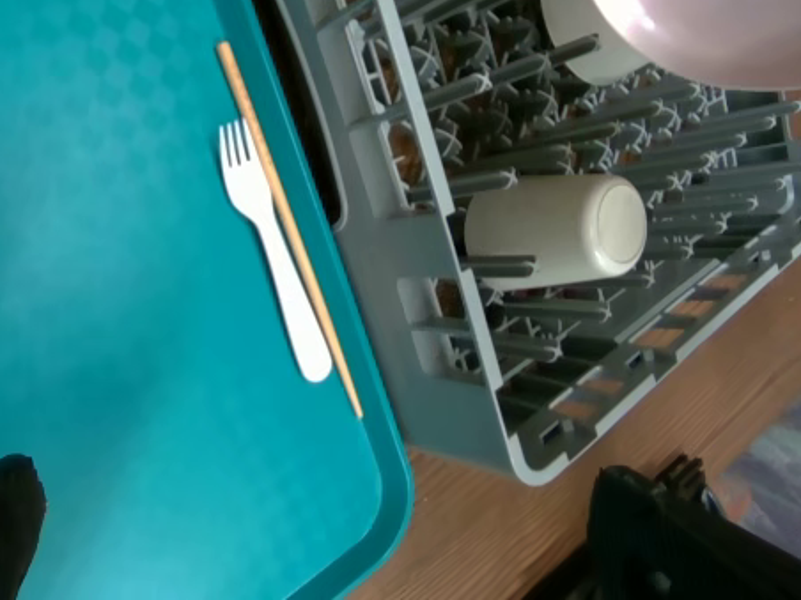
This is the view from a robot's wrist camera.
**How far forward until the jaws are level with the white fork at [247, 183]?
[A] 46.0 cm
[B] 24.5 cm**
[B] 24.5 cm

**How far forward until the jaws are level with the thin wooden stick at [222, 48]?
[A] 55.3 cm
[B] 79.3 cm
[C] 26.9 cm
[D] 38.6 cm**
[C] 26.9 cm

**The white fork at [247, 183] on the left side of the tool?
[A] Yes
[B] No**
[A] Yes

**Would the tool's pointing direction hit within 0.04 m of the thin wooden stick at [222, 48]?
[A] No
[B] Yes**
[A] No

